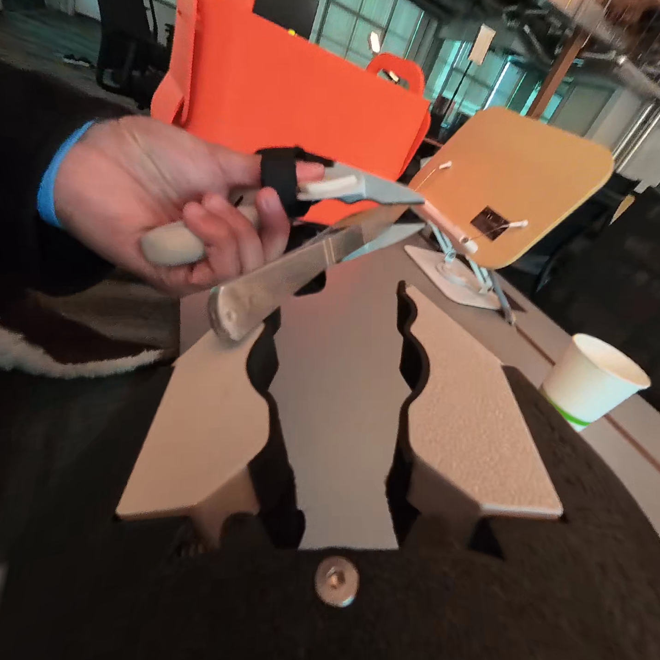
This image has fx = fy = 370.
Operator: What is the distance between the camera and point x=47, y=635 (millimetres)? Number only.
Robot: 50
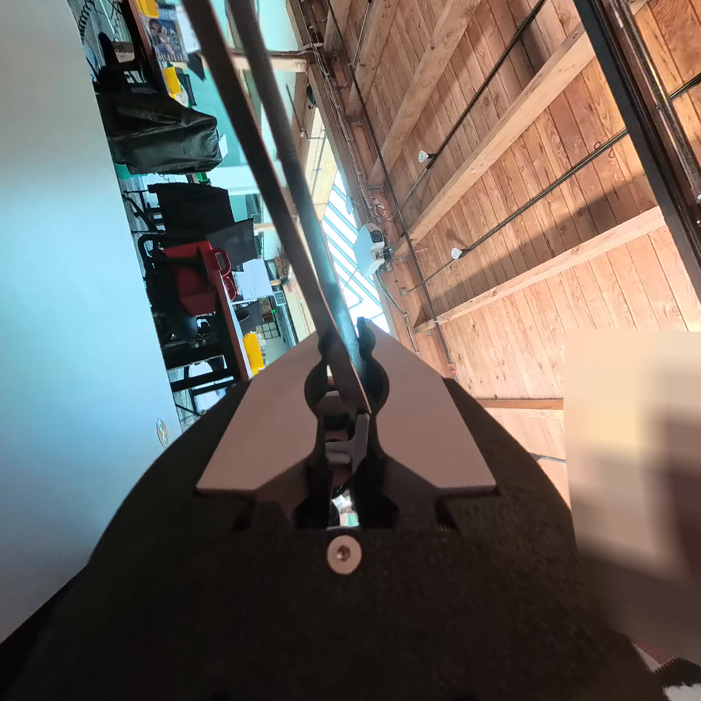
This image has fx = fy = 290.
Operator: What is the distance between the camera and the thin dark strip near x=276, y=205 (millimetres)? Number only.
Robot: 97
